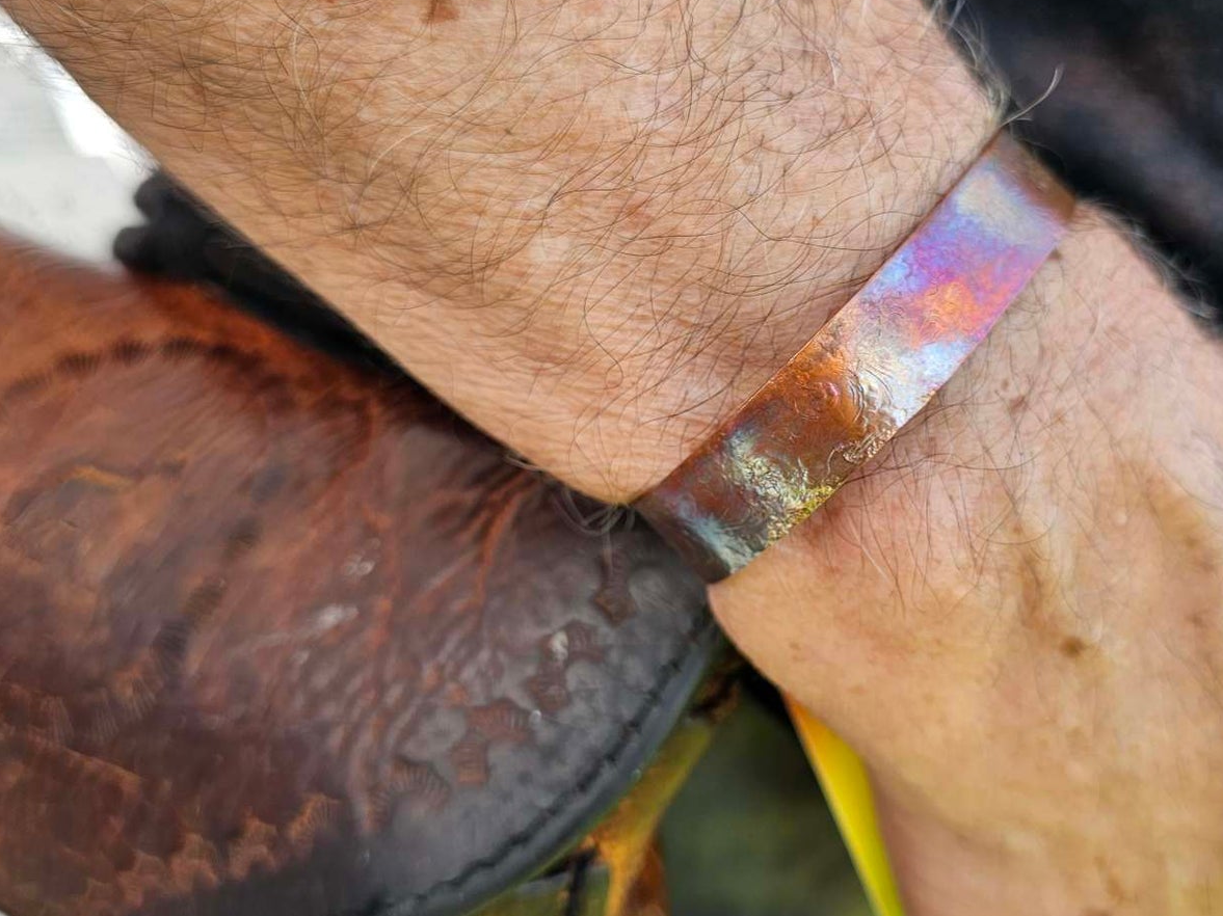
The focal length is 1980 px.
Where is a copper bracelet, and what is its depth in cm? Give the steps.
Pixel: (865, 366)
Endpoints: (681, 555), (1051, 177)
Span in pixels = √((1051 − 681)² + (555 − 177)²) = 529 px
Physical span ≈ 6.5 cm
Distance = focal length × physical span ÷ span in pixels = 1980 × 6.5 ÷ 529 = 24.3 cm
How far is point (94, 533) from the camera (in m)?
0.26
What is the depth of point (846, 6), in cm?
24.9
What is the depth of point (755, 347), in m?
0.25
